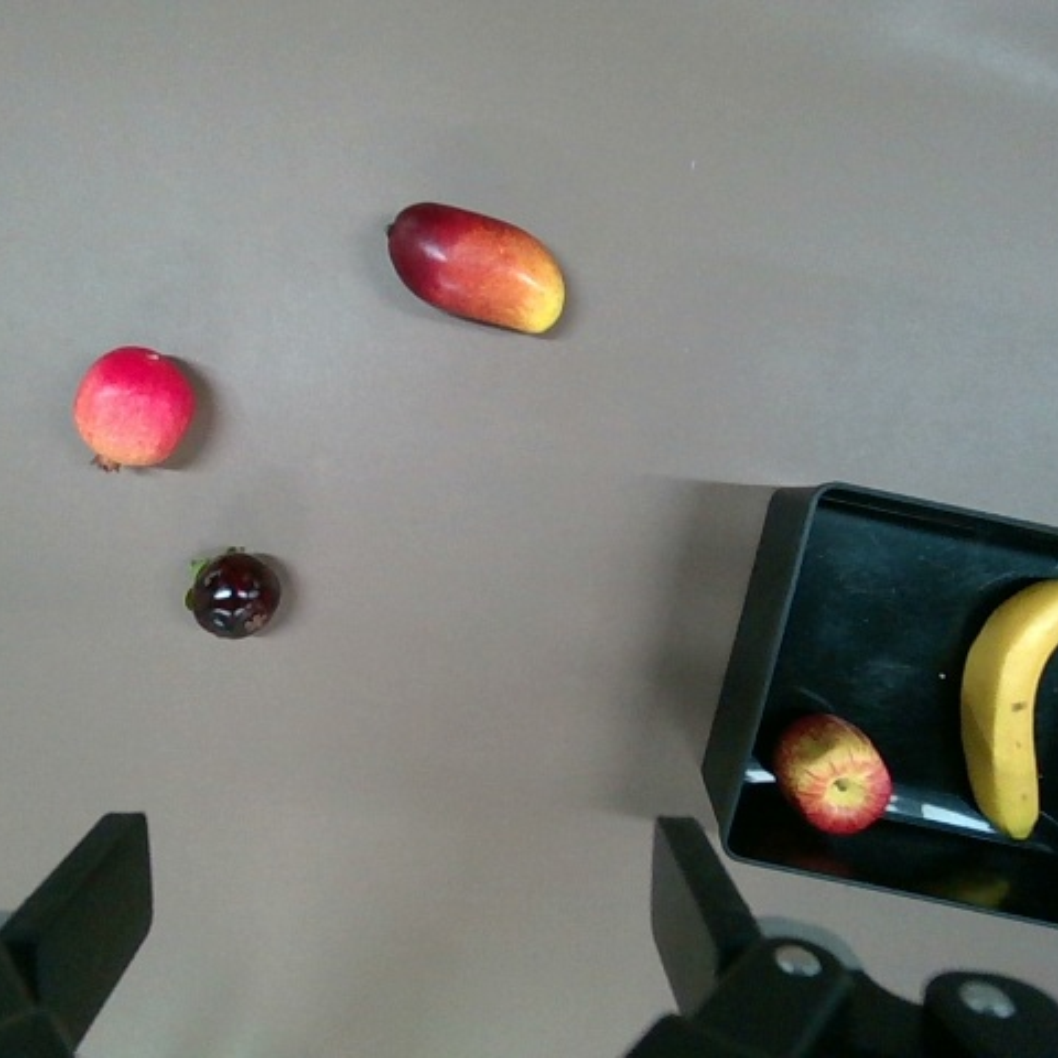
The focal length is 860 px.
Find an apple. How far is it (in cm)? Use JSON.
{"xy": [834, 772], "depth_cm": 55.0}
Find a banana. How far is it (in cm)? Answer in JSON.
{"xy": [1021, 702], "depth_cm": 56.0}
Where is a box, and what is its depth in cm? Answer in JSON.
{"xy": [776, 640], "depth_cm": 51.7}
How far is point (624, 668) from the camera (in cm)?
62.1
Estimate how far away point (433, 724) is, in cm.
63.4
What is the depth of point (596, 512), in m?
0.606
